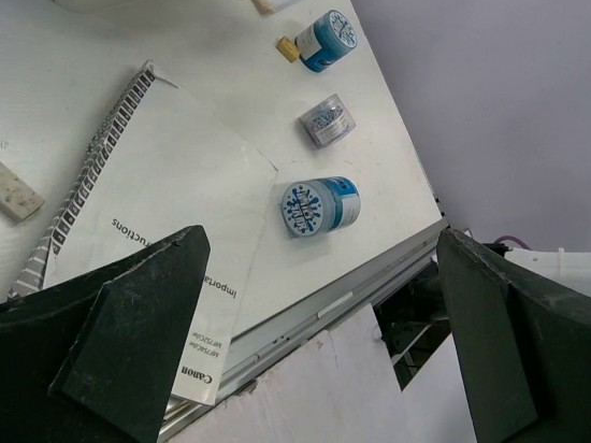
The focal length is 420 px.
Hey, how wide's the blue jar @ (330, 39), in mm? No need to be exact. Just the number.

62

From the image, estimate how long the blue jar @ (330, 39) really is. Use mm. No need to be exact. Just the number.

89

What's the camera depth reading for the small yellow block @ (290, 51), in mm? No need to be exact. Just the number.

597

